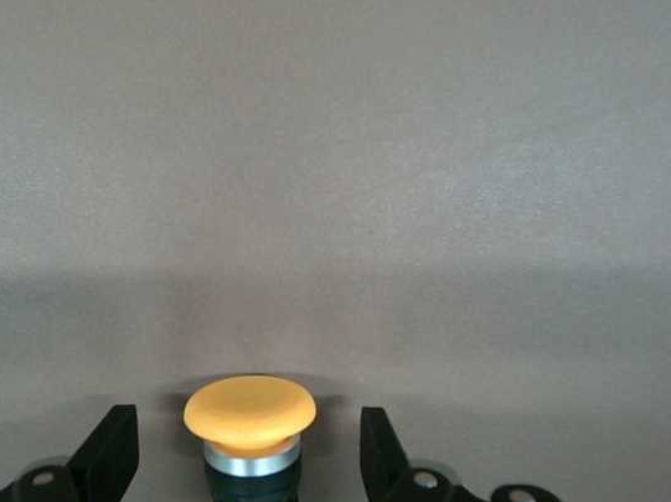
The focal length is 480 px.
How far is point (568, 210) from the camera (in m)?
0.163
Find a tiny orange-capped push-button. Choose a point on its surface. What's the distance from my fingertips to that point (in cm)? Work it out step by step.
Where the fingertips would meet: pixel (247, 442), depth ≈ 16.4 cm
Tiny orange-capped push-button: pixel (247, 415), depth ≈ 13.3 cm
Forward = object depth - fingertip depth = 13.3 - 16.4 = -3.1 cm
Right of the fingertips ≈ 0.2 cm
Down from the fingertips ≈ -1.9 cm
Total distance = sqrt(forward^2 + right^2 + down^2) = sqrt((-3.1)^2 + 0.2^2 + (-1.9)^2) = 3.6 cm
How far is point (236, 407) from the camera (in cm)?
13.8
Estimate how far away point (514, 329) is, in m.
0.165
